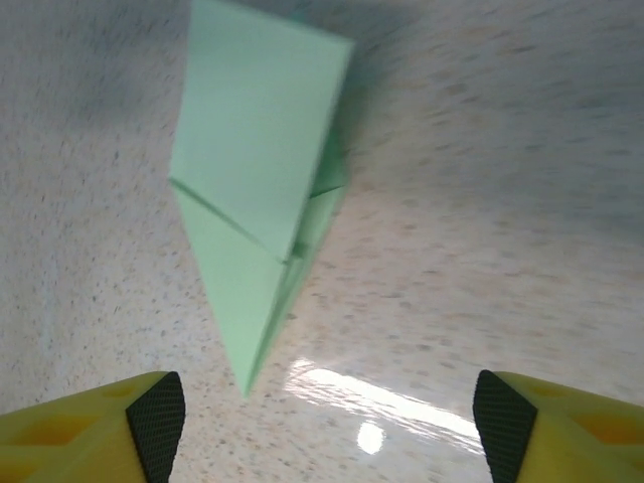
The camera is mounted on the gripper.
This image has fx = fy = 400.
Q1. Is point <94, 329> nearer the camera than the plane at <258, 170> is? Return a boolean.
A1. false

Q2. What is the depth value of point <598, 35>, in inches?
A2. about 5.6 inches

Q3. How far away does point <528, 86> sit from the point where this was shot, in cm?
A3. about 15.4 centimetres

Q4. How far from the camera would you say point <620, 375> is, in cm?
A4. about 14.4 centimetres

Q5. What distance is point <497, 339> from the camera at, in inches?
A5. about 6.4 inches

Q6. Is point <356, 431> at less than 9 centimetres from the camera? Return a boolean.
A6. false

